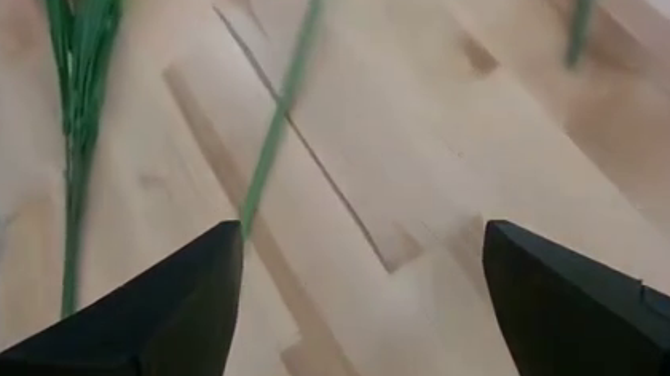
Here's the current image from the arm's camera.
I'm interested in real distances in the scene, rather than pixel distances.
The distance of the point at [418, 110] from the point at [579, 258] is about 136mm.
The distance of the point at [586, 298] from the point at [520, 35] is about 166mm.
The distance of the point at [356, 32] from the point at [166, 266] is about 183mm.
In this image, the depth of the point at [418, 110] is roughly 222mm.
